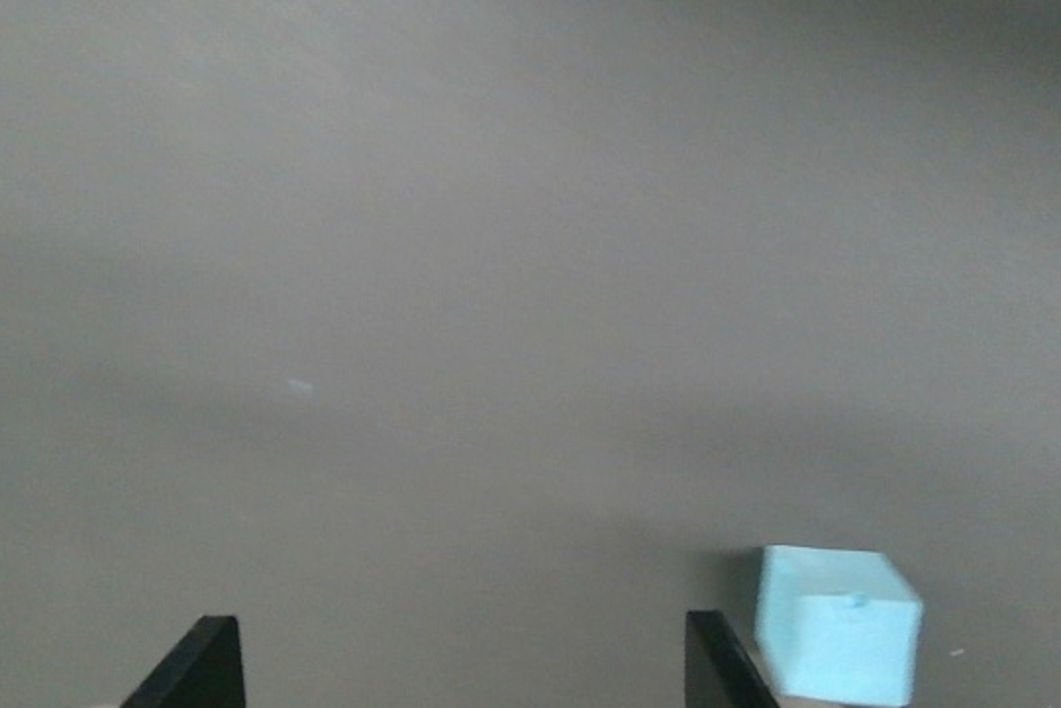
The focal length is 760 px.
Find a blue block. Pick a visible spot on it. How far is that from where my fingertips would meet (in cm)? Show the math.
Where the fingertips would meet: pixel (466, 662), depth ≈ 16.4 cm
Blue block: pixel (836, 612), depth ≈ 36.6 cm
Forward = object depth − fingertip depth = 36.6 − 16.4 = 20.2 cm
Right of the fingertips ≈ 16.6 cm
Down from the fingertips ≈ 5.3 cm
Straight-line distance = √(forward² + right² + down²) = √(20.2² + 16.6² + 5.3²) = 26.7 cm
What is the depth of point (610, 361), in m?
0.412
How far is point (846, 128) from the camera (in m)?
0.376
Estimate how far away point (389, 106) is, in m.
0.395
